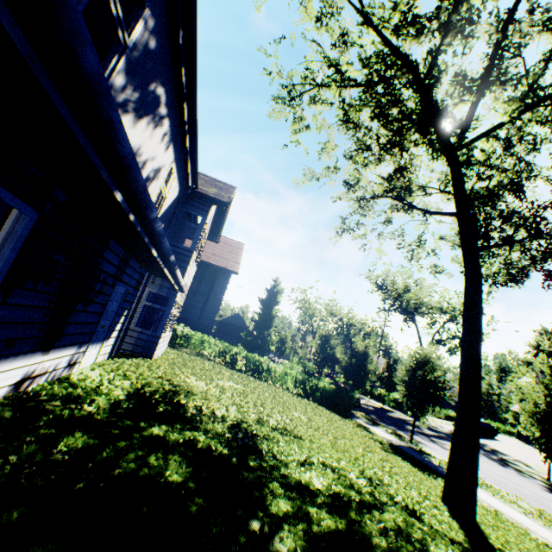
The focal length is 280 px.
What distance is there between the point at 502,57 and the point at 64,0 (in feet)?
34.8

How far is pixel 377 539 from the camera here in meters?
3.97

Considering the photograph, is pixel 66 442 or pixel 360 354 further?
pixel 360 354

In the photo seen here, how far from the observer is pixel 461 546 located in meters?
5.06

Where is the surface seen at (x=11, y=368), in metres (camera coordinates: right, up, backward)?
(-3.81, -1.34, -3.98)

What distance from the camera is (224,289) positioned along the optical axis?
24062 millimetres

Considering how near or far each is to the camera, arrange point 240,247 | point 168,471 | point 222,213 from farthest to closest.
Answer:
point 240,247, point 222,213, point 168,471

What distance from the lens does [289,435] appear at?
787 centimetres

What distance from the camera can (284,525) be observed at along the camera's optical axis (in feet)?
11.2

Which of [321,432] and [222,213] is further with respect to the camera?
[222,213]

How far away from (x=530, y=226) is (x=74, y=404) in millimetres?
13813

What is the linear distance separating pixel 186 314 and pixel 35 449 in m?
20.6

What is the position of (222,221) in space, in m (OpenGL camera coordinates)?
(-2.95, 3.00, -15.10)

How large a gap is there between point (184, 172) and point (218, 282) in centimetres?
1496

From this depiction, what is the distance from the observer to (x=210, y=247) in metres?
26.3

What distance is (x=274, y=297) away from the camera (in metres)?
46.7

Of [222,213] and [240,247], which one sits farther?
[240,247]

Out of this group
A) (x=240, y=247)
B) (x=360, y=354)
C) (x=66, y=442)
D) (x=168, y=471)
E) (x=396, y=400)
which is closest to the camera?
(x=66, y=442)

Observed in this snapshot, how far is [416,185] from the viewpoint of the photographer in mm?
16484

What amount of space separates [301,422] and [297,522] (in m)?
7.41

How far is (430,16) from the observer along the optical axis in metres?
8.88

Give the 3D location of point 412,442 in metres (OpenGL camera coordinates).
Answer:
(8.66, -10.52, -17.48)

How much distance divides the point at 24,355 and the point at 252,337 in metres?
42.2
